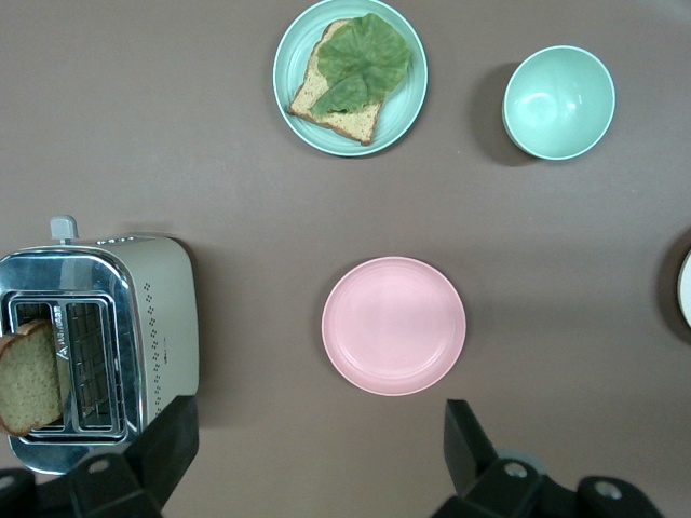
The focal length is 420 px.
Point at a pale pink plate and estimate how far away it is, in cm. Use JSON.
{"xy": [394, 315], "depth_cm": 59.4}
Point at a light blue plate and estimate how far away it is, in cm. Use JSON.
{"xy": [404, 103], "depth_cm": 55.3}
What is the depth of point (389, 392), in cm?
59.5
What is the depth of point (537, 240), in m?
0.582
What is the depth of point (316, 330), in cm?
60.3
